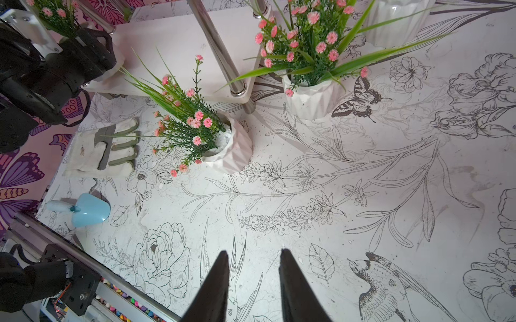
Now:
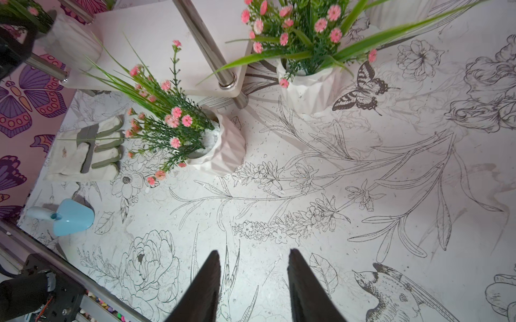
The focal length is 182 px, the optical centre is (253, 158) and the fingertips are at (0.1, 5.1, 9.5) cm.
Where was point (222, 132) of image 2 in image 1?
[233, 134]
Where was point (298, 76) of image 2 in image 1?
[301, 86]
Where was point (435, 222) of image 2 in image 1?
[421, 217]
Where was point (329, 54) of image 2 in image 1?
[328, 69]
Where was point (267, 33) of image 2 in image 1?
[276, 51]
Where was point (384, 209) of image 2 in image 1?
[377, 205]
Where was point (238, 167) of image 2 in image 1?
[245, 166]
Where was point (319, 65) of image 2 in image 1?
[319, 78]
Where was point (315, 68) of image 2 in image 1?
[316, 80]
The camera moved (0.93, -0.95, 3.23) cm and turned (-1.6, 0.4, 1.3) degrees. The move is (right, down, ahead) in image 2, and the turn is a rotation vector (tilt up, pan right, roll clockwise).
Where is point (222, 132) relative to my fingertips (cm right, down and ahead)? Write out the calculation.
In image 1: (233, 134)
Lens distortion: small
Without the rotation = (233, 134) rotated by (1.6, -0.4, -1.3) degrees = (231, 129)
Disparity in x = 231 − 222 = 9 px, too small to triangulate
Estimated depth ≈ 24.6 cm
Right of the camera ≈ -4.2 cm
Down from the camera ≈ -3.2 cm
From the fingertips = (right, down, depth) − fingertips = (-4.2, -3.2, 24.6) − (0.1, 5.1, 9.5) = (-4.3, -8.3, 15.1) cm
Between the fingers? no
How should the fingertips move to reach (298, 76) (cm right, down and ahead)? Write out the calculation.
In image 1: (301, 86)
Lens distortion: small
Without the rotation = (301, 86) rotated by (1.6, -0.4, -1.3) degrees = (298, 79)
Disparity in y = 79 − 76 = 3 px, too small to triangulate
Estimated depth ≈ 22.7 cm
Right of the camera ≈ 5.6 cm
Down from the camera ≈ -9.5 cm
From the fingertips = (right, down, depth) − fingertips = (5.6, -9.5, 22.7) − (0.1, 5.1, 9.5) = (5.5, -14.6, 13.2) cm
Between the fingers? no
